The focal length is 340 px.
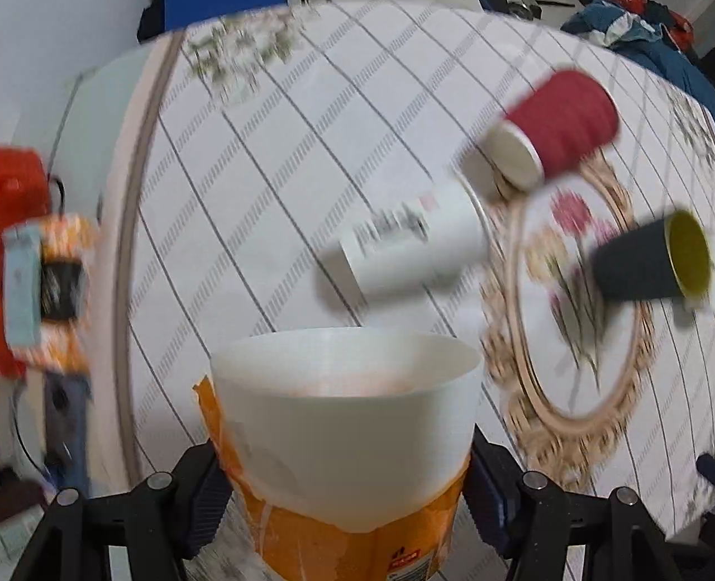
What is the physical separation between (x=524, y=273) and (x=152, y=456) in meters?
0.373

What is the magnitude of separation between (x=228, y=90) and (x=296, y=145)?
0.356 feet

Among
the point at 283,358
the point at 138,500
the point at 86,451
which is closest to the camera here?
the point at 138,500

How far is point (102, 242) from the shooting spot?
268 millimetres

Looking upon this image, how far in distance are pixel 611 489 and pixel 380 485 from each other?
36.4 cm

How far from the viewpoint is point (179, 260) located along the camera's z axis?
0.882ft

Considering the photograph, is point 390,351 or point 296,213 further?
point 296,213

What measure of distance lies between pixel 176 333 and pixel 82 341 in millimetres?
99

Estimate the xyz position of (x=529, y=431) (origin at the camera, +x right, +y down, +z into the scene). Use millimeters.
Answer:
(151, 119, 252)

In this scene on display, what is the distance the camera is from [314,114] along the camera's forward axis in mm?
284

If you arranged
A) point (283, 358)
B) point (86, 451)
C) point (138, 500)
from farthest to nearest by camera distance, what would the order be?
point (86, 451), point (283, 358), point (138, 500)

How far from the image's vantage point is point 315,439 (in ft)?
0.190

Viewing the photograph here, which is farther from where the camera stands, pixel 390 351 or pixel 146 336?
pixel 146 336

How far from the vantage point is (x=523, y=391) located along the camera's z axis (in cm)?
25.6

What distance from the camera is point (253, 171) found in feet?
0.910

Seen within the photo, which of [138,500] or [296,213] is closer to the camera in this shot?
[138,500]

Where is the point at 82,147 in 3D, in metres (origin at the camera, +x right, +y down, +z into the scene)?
(-0.326, -0.183, 0.288)

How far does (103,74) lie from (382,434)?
1.776 ft

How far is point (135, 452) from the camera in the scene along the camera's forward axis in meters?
0.249

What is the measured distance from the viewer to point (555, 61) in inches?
11.72

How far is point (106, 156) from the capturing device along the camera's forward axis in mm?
284

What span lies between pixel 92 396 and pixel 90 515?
0.916ft

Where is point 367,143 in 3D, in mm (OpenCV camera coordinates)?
(9, -128, 280)
